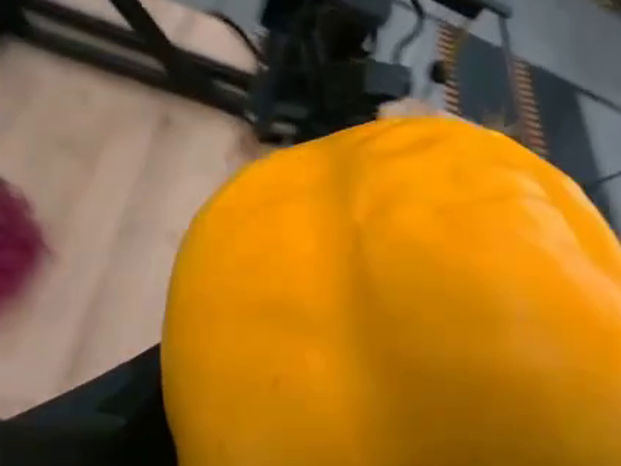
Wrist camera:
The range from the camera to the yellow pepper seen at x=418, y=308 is 6.0 cm.
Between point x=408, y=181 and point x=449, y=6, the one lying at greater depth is point x=449, y=6.
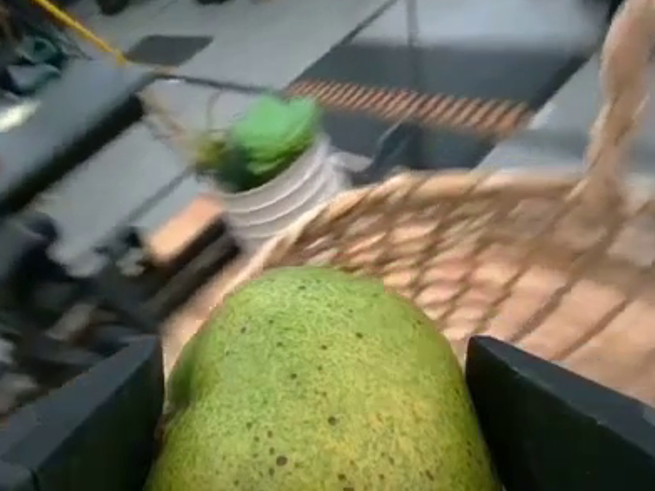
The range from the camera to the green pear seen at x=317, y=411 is 8.0 cm.
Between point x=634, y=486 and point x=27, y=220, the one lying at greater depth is point x=27, y=220.
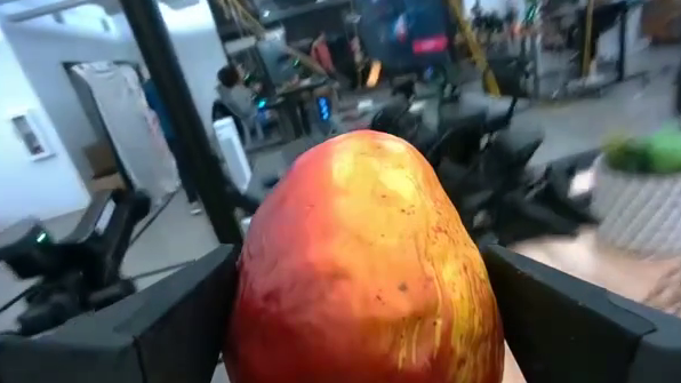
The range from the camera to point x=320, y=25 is 410.0 cm.
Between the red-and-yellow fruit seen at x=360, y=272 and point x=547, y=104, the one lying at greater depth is point x=547, y=104.
